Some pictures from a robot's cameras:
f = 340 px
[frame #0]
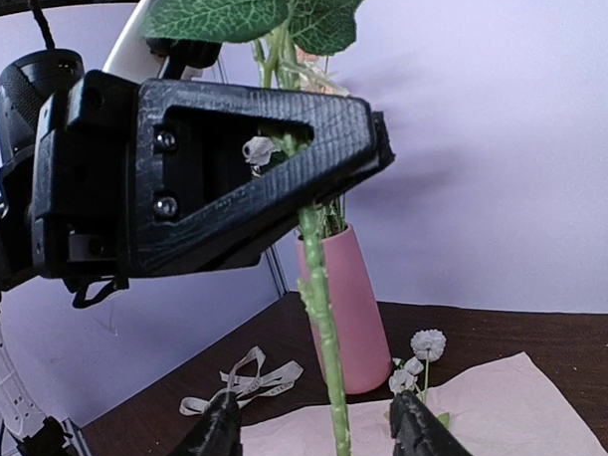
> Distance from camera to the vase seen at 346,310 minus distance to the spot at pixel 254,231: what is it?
by 37.0 centimeters
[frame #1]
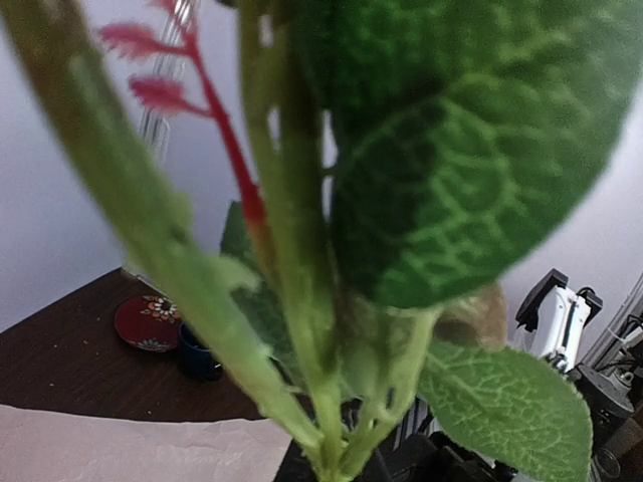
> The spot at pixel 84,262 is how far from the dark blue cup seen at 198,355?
Around 35.6 centimeters, point to point.
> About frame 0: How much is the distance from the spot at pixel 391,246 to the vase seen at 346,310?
Estimated: 32.1 centimeters.
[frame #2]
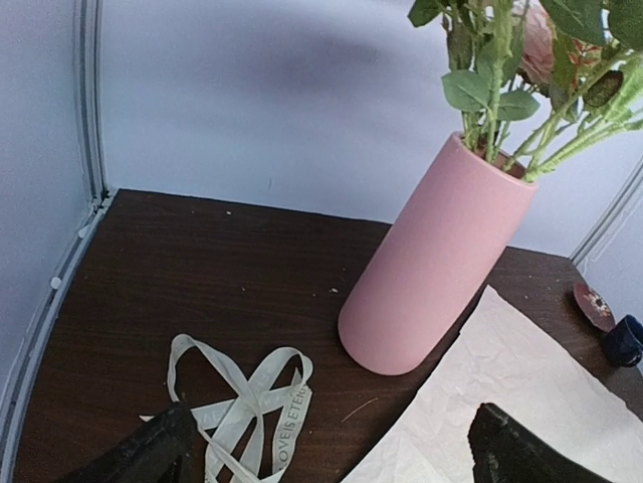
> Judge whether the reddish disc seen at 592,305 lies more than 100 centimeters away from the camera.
no
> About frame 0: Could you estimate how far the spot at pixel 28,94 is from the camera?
About 12.7 centimeters from the camera.
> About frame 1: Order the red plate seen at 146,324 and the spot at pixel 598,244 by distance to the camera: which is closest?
The spot at pixel 598,244 is the nearer one.
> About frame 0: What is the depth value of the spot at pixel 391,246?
Roughly 74.8 centimeters.
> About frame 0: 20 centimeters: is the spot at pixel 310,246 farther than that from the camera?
no
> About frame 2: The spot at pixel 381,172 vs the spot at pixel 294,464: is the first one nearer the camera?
no
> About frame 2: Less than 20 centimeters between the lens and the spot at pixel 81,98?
no
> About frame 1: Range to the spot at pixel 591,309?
Roughly 35.5 centimeters from the viewpoint.
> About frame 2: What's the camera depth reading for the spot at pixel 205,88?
That's 43.4 centimeters.
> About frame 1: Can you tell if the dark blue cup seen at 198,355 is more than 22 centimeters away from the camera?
yes
